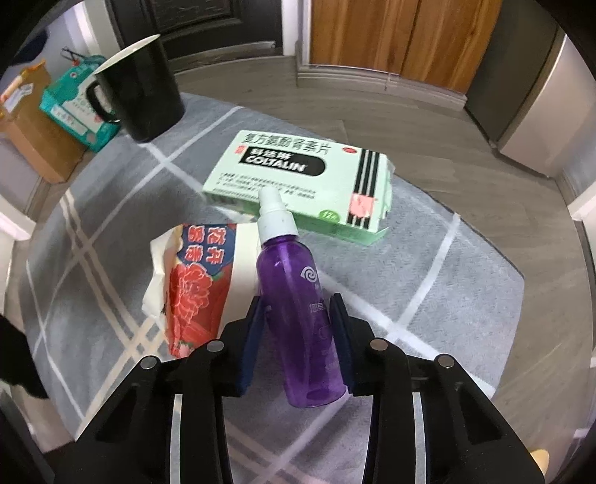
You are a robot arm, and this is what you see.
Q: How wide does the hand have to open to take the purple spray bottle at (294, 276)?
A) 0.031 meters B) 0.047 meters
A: A
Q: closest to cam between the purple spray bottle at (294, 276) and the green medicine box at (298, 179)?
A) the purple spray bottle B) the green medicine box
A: A
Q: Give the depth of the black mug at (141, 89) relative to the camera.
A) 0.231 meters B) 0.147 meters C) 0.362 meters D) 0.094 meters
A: B
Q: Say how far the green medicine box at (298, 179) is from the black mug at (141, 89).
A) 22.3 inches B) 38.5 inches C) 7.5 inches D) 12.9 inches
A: C
